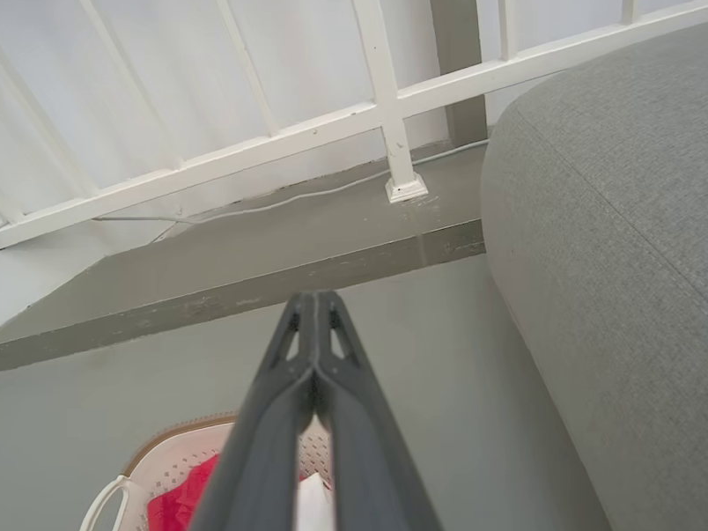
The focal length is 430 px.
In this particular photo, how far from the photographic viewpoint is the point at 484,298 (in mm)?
691

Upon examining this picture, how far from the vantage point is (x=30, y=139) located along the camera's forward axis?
0.813 metres

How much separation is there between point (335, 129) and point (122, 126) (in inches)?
21.63

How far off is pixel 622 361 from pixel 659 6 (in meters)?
0.737

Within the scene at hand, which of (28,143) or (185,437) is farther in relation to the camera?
(28,143)

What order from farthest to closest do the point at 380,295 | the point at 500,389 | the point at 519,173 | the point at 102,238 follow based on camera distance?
the point at 102,238 > the point at 380,295 > the point at 500,389 > the point at 519,173

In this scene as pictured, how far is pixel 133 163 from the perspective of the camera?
1.002m

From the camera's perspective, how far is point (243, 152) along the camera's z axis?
2.485ft

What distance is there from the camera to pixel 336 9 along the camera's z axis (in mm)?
865

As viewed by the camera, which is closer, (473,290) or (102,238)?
(473,290)

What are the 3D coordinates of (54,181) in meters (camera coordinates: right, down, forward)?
(-0.658, -0.186, 0.871)

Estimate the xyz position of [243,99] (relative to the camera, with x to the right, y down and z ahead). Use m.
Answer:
(-0.245, -0.370, 0.941)

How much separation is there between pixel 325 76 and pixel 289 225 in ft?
1.133

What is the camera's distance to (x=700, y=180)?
0.900 feet

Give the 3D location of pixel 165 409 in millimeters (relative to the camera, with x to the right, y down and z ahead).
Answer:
(-309, 238, 673)

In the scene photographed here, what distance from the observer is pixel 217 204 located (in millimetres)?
1073

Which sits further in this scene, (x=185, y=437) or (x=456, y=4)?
(x=456, y=4)

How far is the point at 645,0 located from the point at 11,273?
1.299 meters

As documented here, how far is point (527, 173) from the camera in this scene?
405mm

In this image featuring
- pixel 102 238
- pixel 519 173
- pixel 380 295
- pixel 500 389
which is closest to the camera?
pixel 519 173

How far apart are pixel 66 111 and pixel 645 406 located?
3.706 feet

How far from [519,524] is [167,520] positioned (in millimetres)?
361

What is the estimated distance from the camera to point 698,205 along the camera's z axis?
0.867 feet
